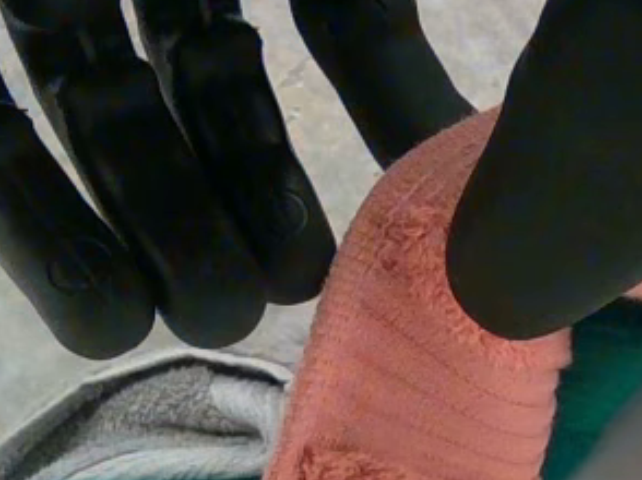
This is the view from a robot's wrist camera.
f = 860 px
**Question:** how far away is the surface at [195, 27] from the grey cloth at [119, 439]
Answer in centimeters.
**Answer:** 19.7 centimeters

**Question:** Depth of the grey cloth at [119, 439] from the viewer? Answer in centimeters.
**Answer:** 29.8 centimeters

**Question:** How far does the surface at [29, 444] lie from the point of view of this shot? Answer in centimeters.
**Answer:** 32.6 centimeters

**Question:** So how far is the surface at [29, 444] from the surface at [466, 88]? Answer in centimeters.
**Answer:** 42.9 centimeters

